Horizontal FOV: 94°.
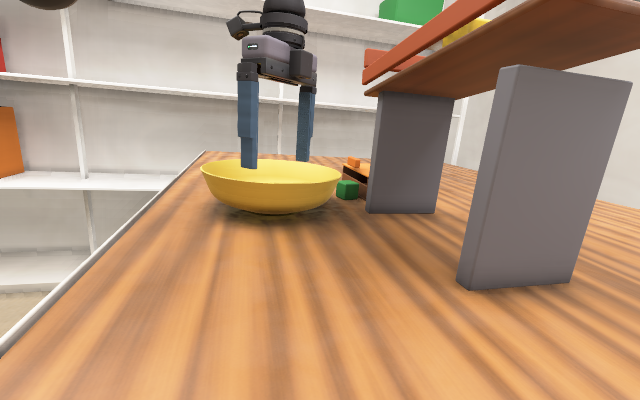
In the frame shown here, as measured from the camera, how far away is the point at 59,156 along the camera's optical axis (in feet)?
5.704

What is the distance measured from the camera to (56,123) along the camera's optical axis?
1.693 m

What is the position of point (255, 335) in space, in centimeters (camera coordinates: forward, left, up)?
(24.3, 5.2, -10.9)

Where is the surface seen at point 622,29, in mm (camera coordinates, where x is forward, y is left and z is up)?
(277, -279, 157)

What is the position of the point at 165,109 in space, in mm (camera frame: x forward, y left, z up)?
(1805, 927, 543)

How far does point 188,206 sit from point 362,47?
6.006ft

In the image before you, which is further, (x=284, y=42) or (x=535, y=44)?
(x=284, y=42)

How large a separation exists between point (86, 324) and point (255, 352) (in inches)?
5.51

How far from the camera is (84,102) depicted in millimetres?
1699

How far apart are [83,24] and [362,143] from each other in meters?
1.747

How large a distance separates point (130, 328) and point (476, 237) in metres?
0.335

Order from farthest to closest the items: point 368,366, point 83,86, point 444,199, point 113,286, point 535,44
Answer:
point 83,86
point 444,199
point 535,44
point 113,286
point 368,366

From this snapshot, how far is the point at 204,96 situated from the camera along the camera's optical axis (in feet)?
5.646

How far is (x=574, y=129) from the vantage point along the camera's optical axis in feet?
1.014

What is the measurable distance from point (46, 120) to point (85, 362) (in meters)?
2.085

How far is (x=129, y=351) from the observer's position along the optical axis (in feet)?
0.712

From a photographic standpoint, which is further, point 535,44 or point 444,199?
point 444,199

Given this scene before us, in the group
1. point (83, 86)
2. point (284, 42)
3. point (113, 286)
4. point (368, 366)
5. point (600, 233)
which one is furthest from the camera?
point (83, 86)

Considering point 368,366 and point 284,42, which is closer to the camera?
point 368,366

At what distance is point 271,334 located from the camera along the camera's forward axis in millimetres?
245

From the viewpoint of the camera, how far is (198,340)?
0.233 m

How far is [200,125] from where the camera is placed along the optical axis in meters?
1.874

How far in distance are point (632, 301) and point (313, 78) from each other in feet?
1.659
